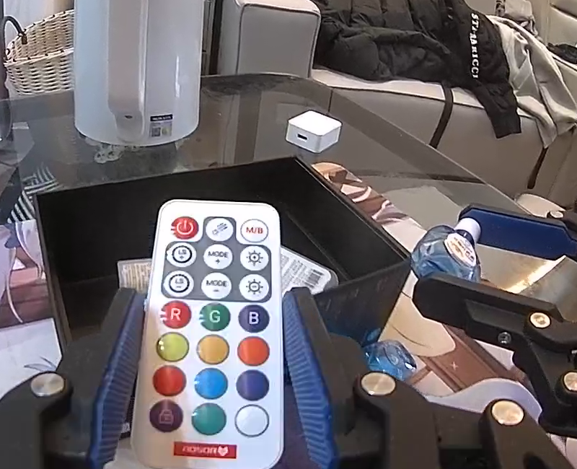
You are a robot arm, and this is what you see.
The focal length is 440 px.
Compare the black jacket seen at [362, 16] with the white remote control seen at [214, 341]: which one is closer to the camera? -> The white remote control is in front.
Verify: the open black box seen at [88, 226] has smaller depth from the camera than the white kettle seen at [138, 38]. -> Yes
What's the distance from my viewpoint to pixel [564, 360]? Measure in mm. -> Close to 118 millimeters.
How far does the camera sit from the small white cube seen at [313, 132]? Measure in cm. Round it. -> 48 centimeters or so.
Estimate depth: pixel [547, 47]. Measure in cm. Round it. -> Roughly 138 centimeters.
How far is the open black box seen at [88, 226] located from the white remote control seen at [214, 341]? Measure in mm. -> About 159 millimeters.
